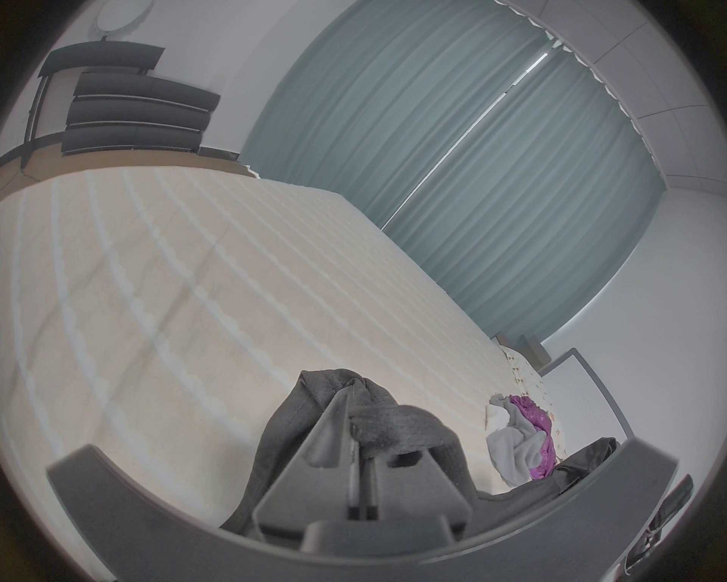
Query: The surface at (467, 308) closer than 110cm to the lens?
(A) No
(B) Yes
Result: (A)
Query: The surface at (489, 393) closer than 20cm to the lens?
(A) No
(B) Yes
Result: (A)
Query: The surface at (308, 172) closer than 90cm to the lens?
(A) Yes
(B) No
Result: (B)
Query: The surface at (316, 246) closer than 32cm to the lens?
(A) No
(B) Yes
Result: (A)
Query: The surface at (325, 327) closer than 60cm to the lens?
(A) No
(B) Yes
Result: (B)
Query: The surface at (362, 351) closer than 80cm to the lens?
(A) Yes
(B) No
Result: (A)
